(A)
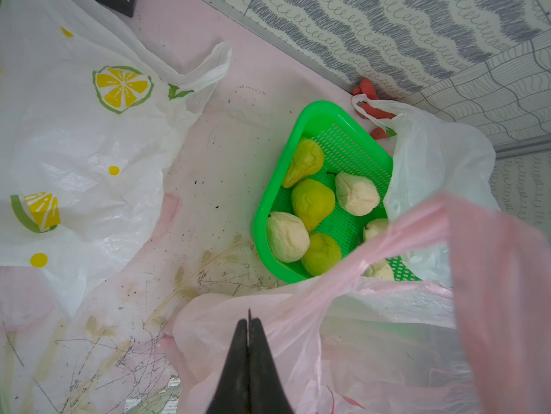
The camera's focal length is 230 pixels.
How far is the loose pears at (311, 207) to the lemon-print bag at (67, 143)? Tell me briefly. I'd say 325mm.
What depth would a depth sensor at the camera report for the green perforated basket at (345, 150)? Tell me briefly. 437mm or so.
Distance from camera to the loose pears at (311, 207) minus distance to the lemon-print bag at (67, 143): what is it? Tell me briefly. The loose pears at (311, 207) sits 162mm further back.
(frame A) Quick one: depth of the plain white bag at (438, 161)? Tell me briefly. It's about 465mm away.
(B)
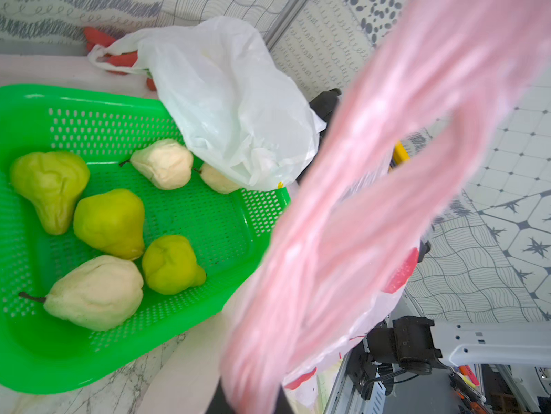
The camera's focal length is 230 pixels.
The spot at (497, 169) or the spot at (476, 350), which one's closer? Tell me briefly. It's the spot at (476, 350).
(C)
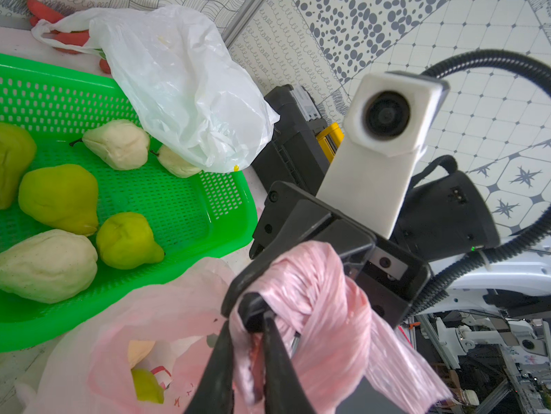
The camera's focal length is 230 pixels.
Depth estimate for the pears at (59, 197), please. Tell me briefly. I'd say 223mm.
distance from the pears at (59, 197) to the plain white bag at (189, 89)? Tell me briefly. Straight line: 236mm.
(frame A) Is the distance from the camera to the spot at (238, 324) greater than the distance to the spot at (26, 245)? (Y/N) N.
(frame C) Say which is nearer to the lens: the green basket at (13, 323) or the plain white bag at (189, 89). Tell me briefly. The green basket sits closer.
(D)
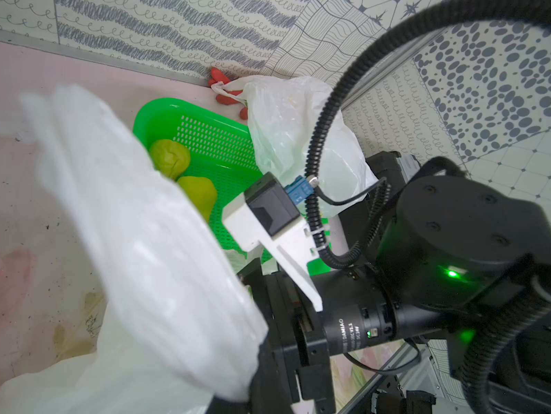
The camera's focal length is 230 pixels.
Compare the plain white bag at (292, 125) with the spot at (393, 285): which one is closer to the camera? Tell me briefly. Pretty sure it's the spot at (393, 285).
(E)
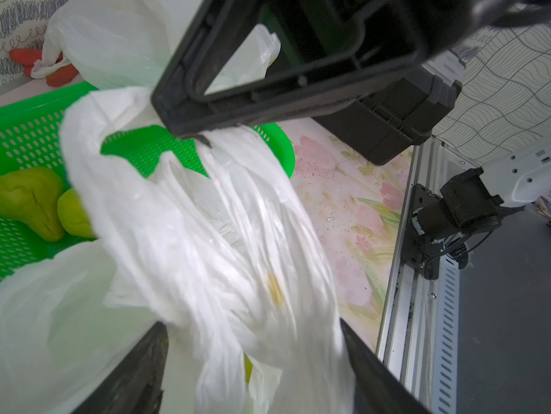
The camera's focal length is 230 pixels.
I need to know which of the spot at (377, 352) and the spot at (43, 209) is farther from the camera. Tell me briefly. Probably the spot at (377, 352).
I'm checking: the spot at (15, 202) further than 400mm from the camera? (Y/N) N.
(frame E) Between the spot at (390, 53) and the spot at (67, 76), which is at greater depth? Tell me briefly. My answer is the spot at (67, 76).
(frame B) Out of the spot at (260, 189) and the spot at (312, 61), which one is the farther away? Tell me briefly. The spot at (312, 61) is the more distant one.
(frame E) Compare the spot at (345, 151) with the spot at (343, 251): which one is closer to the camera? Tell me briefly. The spot at (343, 251) is closest.
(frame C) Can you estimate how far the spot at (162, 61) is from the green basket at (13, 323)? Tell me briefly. Approximately 348mm.
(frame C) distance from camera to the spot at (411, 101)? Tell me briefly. Maybe 111mm.
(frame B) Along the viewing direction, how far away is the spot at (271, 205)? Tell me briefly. I'd estimate 422mm.
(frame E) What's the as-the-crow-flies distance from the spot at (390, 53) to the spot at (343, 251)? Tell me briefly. Around 385mm, point to point.
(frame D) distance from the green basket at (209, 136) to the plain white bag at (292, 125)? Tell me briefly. Approximately 169mm.
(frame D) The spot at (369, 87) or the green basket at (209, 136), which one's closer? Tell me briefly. Closer: the green basket at (209, 136)
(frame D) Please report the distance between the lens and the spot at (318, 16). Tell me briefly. Close to 506mm.
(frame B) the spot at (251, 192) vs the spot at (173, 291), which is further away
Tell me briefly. It would be the spot at (251, 192).
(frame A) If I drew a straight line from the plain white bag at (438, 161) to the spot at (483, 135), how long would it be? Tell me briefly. About 138mm apart.
